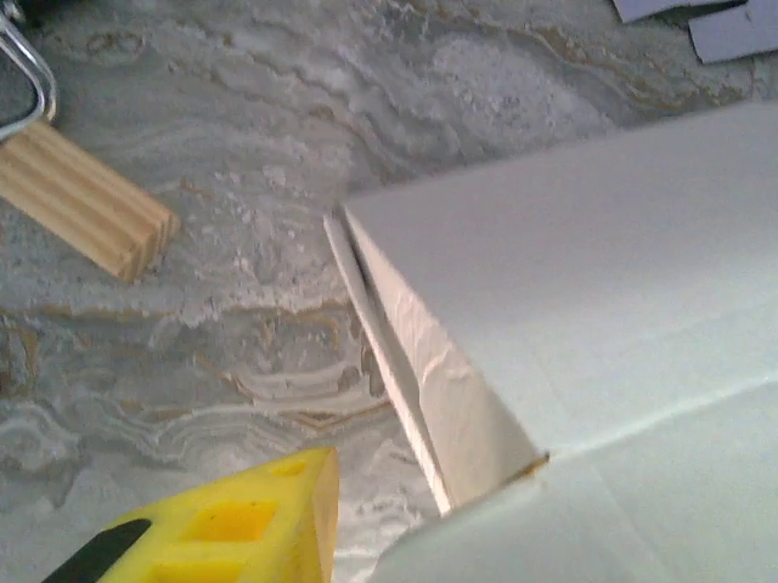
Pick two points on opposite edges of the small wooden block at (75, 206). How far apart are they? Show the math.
True size ~ 2.8 cm
Edge pixels: (57, 233), (104, 166)
Size in pixels = sqrt((104 - 57)**2 + (233 - 166)**2) = 82 px
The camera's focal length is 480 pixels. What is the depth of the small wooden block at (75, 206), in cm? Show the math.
Depth = focal length * true size / size in pixels = 480 * 2.8 / 82 = 16.4 cm
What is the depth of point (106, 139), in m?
0.18
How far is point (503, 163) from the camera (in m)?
0.21
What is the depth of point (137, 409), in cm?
16.6
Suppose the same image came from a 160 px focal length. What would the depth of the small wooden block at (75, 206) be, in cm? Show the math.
Depth = focal length * true size / size in pixels = 160 * 2.8 / 82 = 5.5 cm
